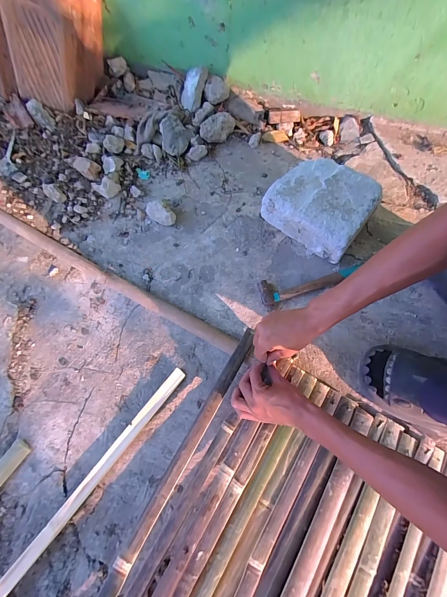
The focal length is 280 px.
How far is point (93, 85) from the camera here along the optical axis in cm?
94.3

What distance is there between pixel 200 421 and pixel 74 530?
0.305 metres

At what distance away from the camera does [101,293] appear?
0.729 m

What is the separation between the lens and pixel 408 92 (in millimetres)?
696

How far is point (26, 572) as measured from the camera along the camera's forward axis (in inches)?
19.93

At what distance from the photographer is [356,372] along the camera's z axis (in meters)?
0.547

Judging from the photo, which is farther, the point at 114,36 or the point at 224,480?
the point at 114,36

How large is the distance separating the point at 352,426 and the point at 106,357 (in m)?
0.542

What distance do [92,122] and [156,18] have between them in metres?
0.328

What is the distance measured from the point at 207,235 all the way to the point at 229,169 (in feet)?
0.730

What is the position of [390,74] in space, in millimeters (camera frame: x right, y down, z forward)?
(426, -555, 678)

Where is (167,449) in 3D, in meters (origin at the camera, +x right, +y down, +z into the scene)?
(-0.106, 0.305, 0.551)

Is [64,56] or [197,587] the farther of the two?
[64,56]

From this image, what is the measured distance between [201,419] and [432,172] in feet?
2.741

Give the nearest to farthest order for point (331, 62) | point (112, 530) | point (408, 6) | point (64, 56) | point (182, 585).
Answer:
point (182, 585) < point (112, 530) < point (408, 6) < point (331, 62) < point (64, 56)

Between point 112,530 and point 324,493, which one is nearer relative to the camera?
point 324,493

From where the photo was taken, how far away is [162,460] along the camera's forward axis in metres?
0.545

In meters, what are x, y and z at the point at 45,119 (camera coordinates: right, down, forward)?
(-0.512, -0.518, 0.905)

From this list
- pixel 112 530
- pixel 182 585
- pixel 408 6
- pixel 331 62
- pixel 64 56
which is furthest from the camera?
pixel 64 56

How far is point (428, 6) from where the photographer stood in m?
0.554

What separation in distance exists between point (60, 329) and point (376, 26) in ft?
3.300

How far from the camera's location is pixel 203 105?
862 millimetres

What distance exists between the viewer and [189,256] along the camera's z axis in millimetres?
728
